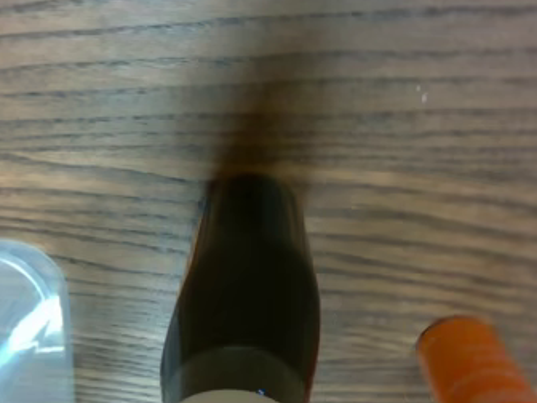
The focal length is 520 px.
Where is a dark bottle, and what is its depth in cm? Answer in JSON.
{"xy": [242, 339], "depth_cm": 9.9}
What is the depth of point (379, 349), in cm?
19.1
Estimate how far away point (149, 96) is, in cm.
15.9
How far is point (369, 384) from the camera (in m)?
0.20
